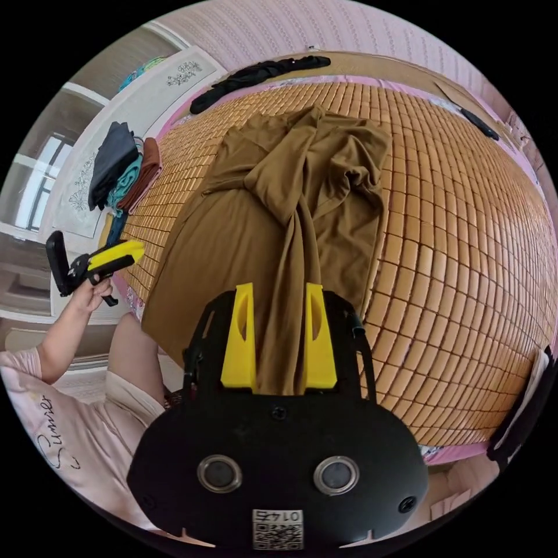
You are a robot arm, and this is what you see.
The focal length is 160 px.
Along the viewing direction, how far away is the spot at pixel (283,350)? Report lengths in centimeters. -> The spot at pixel (283,350) sits about 20 centimeters away.
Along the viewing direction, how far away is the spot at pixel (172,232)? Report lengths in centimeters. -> The spot at pixel (172,232) sits about 32 centimeters away.
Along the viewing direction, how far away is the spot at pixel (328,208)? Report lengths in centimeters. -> The spot at pixel (328,208) sits about 21 centimeters away.
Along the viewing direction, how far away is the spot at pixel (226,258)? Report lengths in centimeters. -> The spot at pixel (226,258) sits about 26 centimeters away.
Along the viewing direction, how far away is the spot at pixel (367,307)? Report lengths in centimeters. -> The spot at pixel (367,307) sits about 18 centimeters away.
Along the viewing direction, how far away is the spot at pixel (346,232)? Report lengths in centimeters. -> The spot at pixel (346,232) sits about 20 centimeters away.
